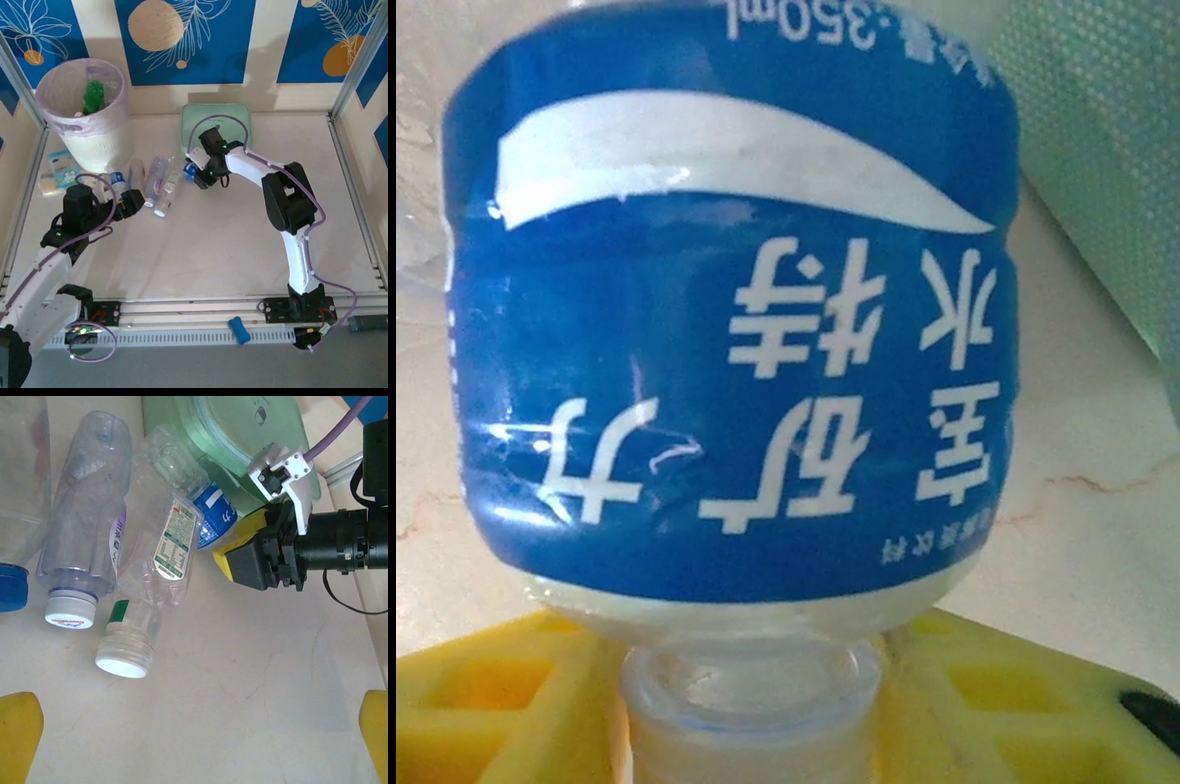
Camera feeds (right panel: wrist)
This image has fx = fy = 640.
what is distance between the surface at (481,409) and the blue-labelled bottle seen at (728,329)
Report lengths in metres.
I'd say 0.026m.
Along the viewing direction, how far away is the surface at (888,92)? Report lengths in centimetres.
The depth is 5.2cm.
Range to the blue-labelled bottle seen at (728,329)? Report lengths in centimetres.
Close to 5.1cm.
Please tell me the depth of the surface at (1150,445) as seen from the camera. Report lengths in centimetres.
11.8cm.
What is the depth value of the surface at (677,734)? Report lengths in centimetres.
Estimated at 6.5cm.
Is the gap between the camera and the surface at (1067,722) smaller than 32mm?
no
